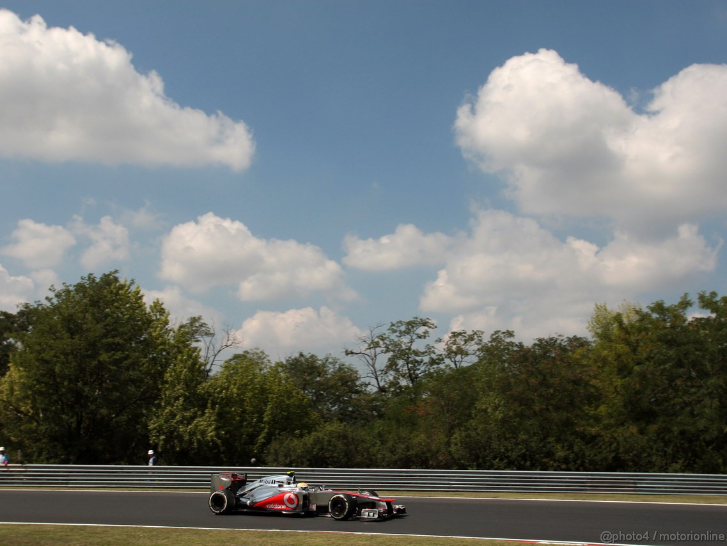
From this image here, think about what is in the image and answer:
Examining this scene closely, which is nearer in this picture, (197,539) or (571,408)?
(197,539)

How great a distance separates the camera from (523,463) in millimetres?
28563

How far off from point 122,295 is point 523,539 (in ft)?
113

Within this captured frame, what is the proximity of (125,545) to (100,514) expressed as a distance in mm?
5224

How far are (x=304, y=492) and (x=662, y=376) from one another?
24.4 m

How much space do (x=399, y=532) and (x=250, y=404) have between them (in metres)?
29.2

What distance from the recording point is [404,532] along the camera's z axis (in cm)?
1450

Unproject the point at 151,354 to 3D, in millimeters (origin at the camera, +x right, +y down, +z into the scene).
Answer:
(-13602, 5263, 42124)

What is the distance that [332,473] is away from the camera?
951 inches

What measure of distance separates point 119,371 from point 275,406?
32.9 feet

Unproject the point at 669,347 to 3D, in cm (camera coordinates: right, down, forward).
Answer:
(1597, 387, 3486)

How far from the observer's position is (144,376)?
41119mm

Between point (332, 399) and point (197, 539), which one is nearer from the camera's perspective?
point (197, 539)

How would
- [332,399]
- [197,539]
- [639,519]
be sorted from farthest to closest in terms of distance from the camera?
[332,399], [639,519], [197,539]

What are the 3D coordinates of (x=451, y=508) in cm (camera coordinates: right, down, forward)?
(246, 663, 1867)

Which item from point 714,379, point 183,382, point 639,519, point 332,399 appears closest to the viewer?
point 639,519

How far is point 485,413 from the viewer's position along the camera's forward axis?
36.8m

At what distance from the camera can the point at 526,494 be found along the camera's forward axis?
22.3 meters

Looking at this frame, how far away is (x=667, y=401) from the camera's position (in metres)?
35.1

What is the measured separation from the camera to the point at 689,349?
33999 millimetres

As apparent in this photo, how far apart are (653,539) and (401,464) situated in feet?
53.1

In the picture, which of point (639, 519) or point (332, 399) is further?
point (332, 399)

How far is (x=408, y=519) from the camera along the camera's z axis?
54.2 ft
